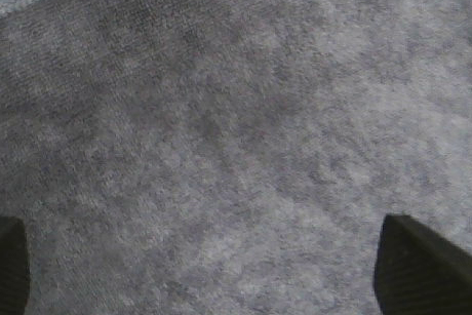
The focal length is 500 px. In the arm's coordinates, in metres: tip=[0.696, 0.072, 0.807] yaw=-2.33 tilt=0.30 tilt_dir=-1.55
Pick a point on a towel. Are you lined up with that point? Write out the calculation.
Towel: at (215, 123)
Where the gripper would land: (156, 171)
Gap right in the image ≈ 0.023 m
Gap up in the image ≈ 0.018 m
Image right, in the arm's axes = (cos(yaw), sin(yaw)) = (cos(-2.33), sin(-2.33)) = (-0.688, -0.725)
Image up, in the arm's axes = (-sin(yaw), cos(yaw)) = (0.725, -0.688)
Move = gap right × image right + gap up × image up = 0.023 × (-0.688, -0.725) + 0.018 × (0.725, -0.688) = (-0.003, -0.029) m
New position = tip + move = (0.696, 0.072) + (-0.003, -0.029) = (0.693, 0.043) m
Distance to move = √((-0.003)² + (-0.029)²) = 0.029 m
Lined up (within 0.02 m)? 0.029 ≥ 0.02, so no
